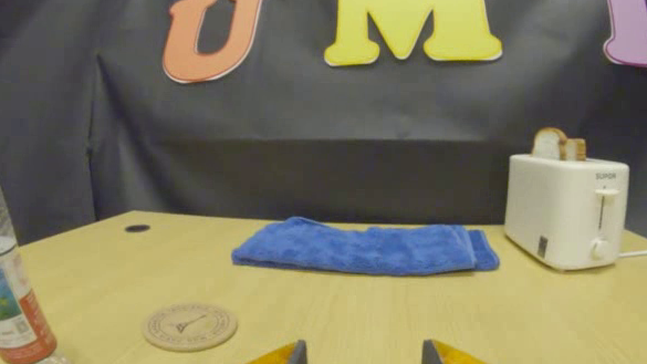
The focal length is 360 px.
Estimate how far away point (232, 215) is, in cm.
82.1
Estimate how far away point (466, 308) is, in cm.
37.1
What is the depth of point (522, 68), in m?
0.579
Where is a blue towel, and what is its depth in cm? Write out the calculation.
Pixel: (299, 242)
Opposite edges: (246, 241), (495, 254)
Size in pixels = √((495 − 246)² + (254 − 241)²) = 249 px
Physical size ≈ 38.1 cm
Depth = focal length × physical size ÷ size in pixels = 360 × 38.1 ÷ 249 = 55.1 cm
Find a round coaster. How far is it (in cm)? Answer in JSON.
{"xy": [185, 328], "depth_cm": 30.4}
